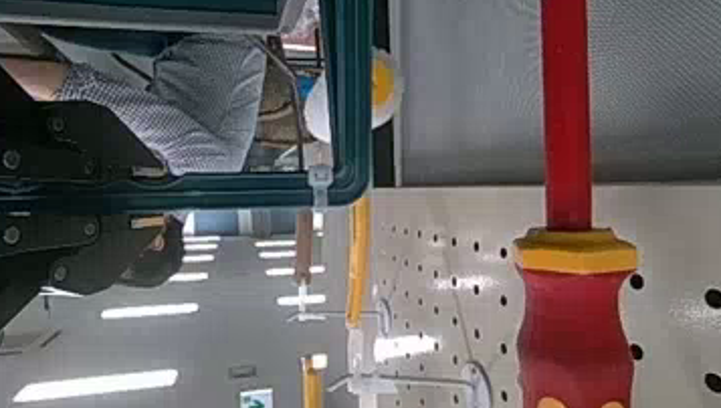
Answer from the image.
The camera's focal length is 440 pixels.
How much is the distance from the checked shirt at pixel column 192, row 97 to pixel column 122, row 358 (centimetres)? A rough figure will do. Just the number. Answer: 289
How far from the camera would you say pixel column 124, row 362 is (centimetres)? A rough figure will do. Just the number. Answer: 322
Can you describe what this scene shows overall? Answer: The view appears rotated, with a red and yellow tool on the right in front of a white pegboard panel with hooks. On the left are black mechanical parts and a dark green frame, with a person in a patterned shirt seen through it. A room with rows of bright ceiling lights is in the background.
Which is nearer in depth, the checked shirt at pixel column 192, row 97 or pixel column 429, row 316? Answer: pixel column 429, row 316
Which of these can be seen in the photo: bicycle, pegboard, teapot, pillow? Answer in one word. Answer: Pegboard
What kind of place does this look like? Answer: An indoor room with ceiling lights
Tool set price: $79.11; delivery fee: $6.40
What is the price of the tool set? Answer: $79.11
distance camera pixel column 616, row 217
Use centimetres. A rough figure will do. Just the number. Answer: 19
